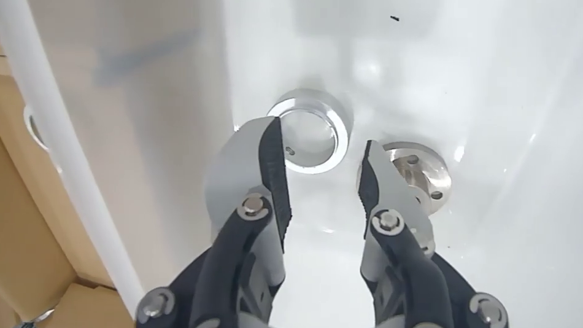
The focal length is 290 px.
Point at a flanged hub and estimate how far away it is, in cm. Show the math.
Pixel: (422, 177)
Edges: (404, 142), (445, 201)
Span in the image = sqrt((445 - 404)**2 + (201 - 142)**2) = 72 px
Real span ~ 4.4 cm
Depth = focal length * real span / span in the image = 290 * 4.4 / 72 = 17.7 cm
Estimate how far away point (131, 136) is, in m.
0.115
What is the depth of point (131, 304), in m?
0.133
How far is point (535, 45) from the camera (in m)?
0.133
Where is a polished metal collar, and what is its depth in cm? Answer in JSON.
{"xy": [333, 117], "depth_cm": 15.7}
